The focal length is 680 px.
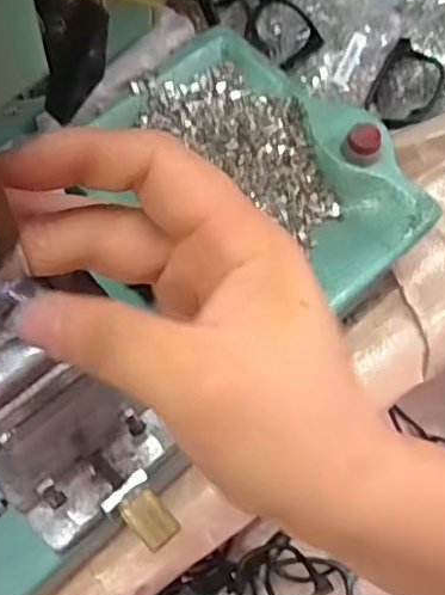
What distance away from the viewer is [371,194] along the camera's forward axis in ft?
1.325

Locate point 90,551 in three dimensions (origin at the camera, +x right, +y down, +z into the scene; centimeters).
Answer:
(-7.4, 14.1, 37.1)

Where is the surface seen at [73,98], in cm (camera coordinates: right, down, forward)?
(-7.9, -10.5, 35.8)

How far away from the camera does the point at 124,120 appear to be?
0.411 meters

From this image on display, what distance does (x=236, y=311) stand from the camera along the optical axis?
184mm

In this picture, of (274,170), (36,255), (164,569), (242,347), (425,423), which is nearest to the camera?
(242,347)

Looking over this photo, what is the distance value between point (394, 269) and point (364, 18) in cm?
19.7

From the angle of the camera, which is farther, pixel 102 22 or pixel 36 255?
pixel 102 22

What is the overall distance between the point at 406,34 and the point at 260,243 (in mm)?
391

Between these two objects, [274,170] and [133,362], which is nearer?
[133,362]

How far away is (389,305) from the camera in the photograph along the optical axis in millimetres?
446

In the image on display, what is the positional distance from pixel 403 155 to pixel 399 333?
0.429ft

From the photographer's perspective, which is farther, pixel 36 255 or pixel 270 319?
pixel 36 255

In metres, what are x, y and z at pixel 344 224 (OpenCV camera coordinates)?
(0.072, -0.043, 0.402)

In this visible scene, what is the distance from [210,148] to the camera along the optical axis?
402 millimetres

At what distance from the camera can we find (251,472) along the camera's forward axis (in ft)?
0.592

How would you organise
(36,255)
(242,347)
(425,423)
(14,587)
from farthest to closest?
(425,423)
(14,587)
(36,255)
(242,347)

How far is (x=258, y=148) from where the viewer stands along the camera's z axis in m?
0.407

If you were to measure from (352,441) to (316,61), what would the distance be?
1.186 feet

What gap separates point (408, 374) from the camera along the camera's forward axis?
16.97 inches

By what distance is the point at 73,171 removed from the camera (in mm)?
189

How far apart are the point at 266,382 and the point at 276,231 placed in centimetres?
4.5

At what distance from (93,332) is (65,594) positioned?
23.9cm
